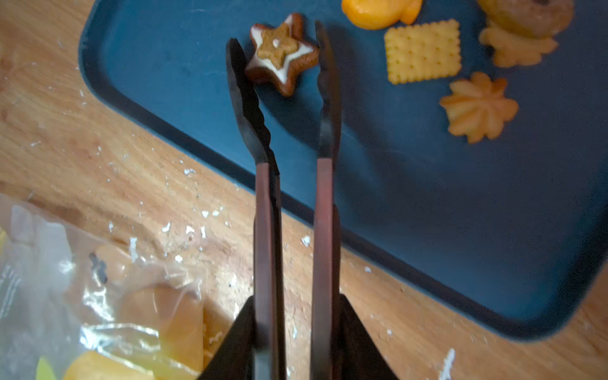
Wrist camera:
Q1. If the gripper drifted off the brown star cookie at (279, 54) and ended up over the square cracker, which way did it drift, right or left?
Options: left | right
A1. right

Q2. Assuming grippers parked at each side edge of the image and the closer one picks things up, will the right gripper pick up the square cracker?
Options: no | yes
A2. yes

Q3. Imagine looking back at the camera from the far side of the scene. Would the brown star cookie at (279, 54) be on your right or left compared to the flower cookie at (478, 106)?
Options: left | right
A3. right

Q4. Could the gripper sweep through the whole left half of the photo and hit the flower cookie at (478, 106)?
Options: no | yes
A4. no

